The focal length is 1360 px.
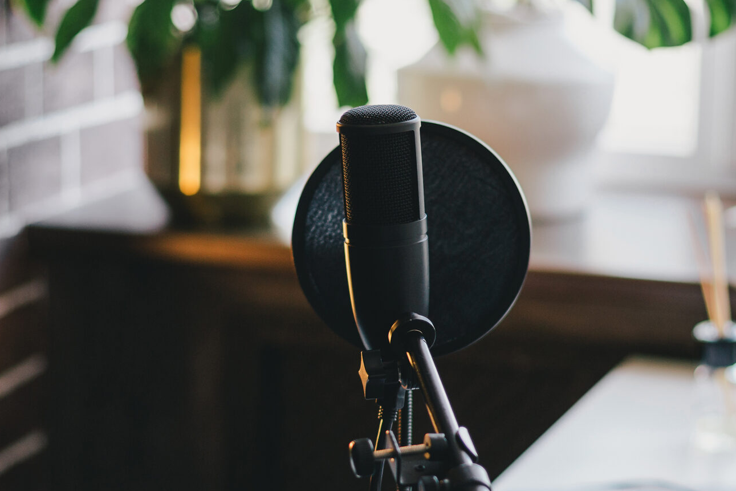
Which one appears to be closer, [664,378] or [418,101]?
[664,378]

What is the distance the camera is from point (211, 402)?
1.90 metres

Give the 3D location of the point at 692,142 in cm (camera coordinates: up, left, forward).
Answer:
(16, -52, 218)

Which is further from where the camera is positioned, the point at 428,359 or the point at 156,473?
the point at 156,473

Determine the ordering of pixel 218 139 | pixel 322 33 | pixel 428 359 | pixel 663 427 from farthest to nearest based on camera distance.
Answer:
1. pixel 322 33
2. pixel 218 139
3. pixel 663 427
4. pixel 428 359

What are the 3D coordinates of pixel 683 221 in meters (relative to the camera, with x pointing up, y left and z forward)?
(0.03, -0.46, 1.99)

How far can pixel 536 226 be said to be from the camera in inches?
77.2

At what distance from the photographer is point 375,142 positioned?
0.65 m

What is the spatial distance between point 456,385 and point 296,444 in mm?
257

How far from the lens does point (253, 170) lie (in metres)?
1.87

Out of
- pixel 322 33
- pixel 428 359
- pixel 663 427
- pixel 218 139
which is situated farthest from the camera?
pixel 322 33

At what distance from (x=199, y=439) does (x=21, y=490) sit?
10.2 inches

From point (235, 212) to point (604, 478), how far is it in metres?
0.74

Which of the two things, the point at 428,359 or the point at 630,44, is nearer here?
the point at 428,359

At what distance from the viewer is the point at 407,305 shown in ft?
2.20

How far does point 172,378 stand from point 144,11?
1.70 feet

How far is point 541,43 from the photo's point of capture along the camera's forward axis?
1896mm

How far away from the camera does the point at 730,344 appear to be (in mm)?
1448

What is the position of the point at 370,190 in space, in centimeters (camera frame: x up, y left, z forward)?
(3, 0, 66)

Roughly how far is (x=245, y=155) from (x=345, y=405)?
37cm

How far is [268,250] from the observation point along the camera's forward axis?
5.87 feet

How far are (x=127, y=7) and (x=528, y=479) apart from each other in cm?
107

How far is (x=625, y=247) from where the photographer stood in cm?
182
